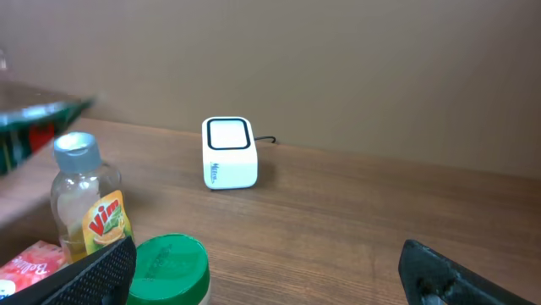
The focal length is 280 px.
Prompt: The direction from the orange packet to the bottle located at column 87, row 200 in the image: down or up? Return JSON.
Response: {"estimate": "up"}

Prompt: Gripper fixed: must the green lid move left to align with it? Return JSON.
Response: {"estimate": false}

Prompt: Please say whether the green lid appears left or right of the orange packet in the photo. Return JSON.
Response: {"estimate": "right"}

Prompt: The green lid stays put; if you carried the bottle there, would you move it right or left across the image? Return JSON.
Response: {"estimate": "right"}

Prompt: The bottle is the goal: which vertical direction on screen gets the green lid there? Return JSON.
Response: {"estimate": "up"}

